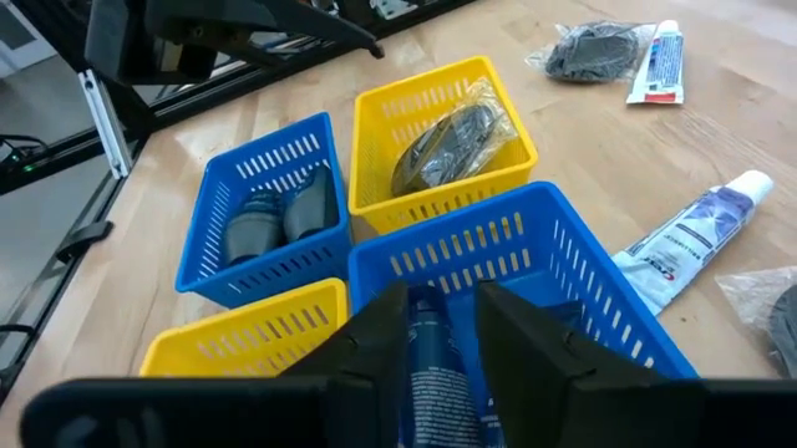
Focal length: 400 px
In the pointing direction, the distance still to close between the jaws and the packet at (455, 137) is 19.0 cm.
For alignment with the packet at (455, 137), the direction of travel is right.
